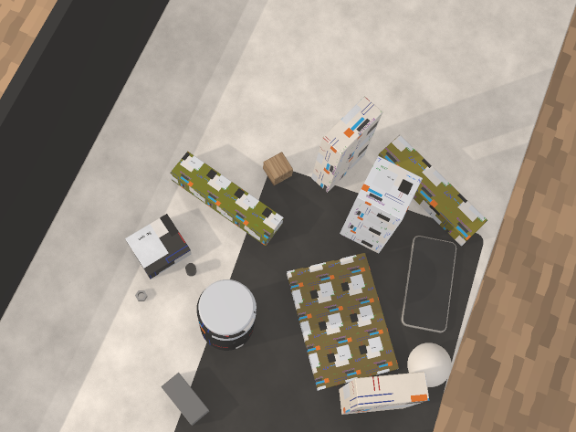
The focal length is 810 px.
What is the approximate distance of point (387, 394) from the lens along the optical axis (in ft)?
3.56

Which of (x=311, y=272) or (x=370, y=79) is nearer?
(x=311, y=272)

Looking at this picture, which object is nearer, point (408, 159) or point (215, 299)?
point (215, 299)

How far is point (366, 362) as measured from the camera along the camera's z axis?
1.26 meters

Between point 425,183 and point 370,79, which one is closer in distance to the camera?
point 425,183

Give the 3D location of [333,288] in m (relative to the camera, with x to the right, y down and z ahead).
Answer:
(0.072, 0.114, 1.286)

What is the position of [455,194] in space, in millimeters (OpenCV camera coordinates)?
(272, -36, 1320)

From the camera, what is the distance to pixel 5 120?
1.16m

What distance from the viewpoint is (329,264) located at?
1.30 meters

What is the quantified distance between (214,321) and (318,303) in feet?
0.71

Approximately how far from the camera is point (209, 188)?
1.29 metres

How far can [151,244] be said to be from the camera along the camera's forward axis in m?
1.27

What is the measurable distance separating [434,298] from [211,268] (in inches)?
14.11

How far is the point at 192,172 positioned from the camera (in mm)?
1301

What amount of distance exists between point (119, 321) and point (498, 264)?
1268 mm

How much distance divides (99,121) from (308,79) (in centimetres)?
42.6

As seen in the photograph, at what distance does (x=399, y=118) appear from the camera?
54.87 inches
